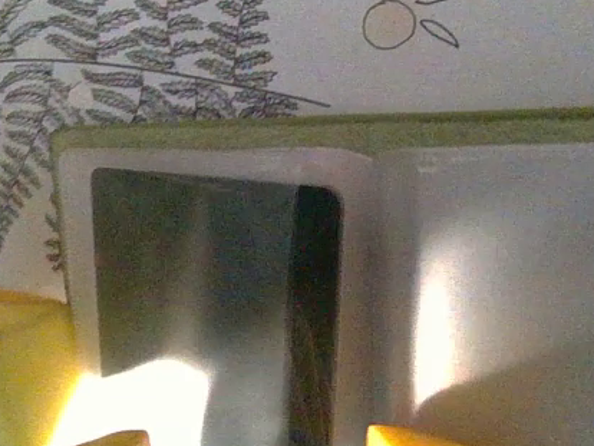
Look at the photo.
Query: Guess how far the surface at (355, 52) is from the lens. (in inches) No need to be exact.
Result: 4 inches, roughly.
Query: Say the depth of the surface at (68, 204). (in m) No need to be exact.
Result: About 0.12 metres from the camera.
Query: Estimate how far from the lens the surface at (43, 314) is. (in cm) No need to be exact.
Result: 12 centimetres, roughly.
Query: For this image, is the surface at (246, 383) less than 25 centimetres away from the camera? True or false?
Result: true
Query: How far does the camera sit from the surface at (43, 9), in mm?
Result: It's 120 millimetres away.
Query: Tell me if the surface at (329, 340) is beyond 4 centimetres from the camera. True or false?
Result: true
